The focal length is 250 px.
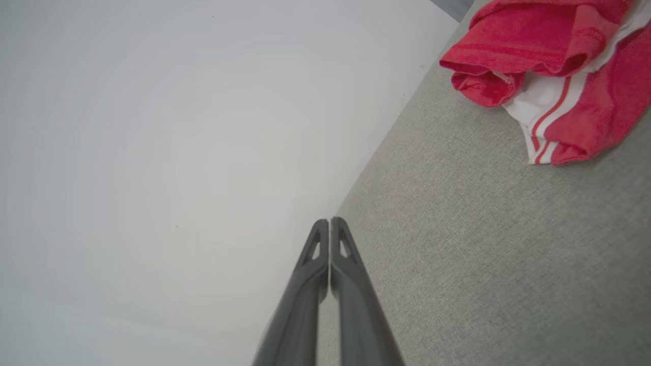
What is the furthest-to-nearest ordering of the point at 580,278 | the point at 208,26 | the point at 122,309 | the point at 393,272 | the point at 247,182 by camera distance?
the point at 122,309
the point at 247,182
the point at 208,26
the point at 393,272
the point at 580,278

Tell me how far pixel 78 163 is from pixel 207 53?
413mm

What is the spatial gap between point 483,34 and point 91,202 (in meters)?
0.849

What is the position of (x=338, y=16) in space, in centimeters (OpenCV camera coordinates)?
(3.0, -33.8, 49.6)

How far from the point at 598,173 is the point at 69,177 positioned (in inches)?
35.26

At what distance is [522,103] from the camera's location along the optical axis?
174 mm

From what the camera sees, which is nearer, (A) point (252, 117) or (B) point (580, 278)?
(B) point (580, 278)

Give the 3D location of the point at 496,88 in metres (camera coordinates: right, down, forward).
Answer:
(0.137, -0.076, 0.195)

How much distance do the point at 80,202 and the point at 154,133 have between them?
0.965 feet

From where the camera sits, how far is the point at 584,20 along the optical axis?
0.125 m

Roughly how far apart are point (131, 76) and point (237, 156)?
0.893 feet

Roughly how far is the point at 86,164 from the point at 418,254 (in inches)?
29.57

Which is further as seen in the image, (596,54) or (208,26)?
(208,26)

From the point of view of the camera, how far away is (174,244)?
25.14 inches

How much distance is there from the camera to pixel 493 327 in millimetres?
150

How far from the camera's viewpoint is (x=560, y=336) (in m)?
0.120

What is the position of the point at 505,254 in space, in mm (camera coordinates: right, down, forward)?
(118, 46, 160)

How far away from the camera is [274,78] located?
0.547 meters

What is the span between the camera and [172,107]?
0.553 m

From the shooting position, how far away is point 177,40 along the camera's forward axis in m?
0.496

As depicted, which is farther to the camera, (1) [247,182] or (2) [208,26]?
(1) [247,182]

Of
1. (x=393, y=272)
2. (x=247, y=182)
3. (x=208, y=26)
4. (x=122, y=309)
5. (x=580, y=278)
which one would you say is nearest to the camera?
(x=580, y=278)

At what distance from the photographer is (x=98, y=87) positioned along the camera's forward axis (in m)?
0.518
